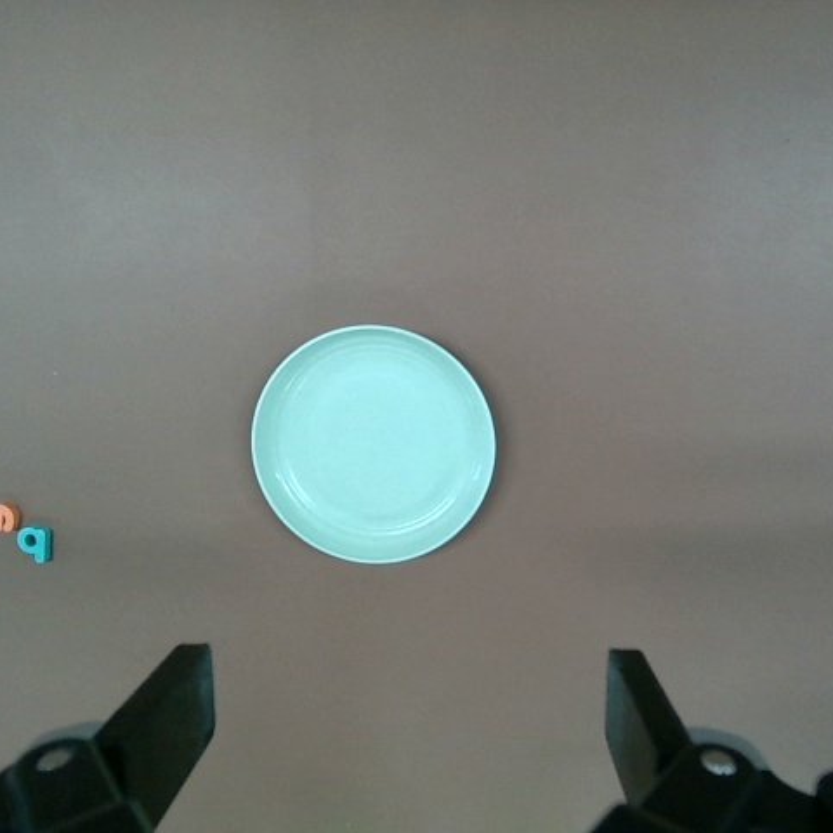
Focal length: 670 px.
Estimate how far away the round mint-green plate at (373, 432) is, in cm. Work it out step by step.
Real span ≈ 19.7 cm
Opposite edges: (287, 358), (459, 530)
Span in pixels = √((459 − 287)² + (530 − 358)²) = 243 px
Depth = focal length × real span ÷ span in pixels = 670 × 19.7 ÷ 243 = 54.3 cm
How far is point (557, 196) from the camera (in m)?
0.530
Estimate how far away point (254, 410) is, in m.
0.569
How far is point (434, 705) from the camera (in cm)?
60.8
